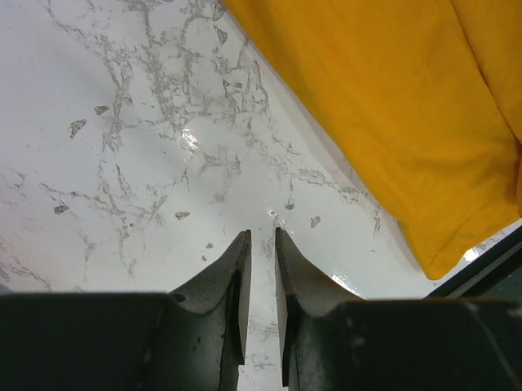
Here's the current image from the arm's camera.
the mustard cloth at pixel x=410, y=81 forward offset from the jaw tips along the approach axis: 0.121 metres
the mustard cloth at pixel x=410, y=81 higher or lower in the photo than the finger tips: higher
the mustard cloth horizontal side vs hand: right
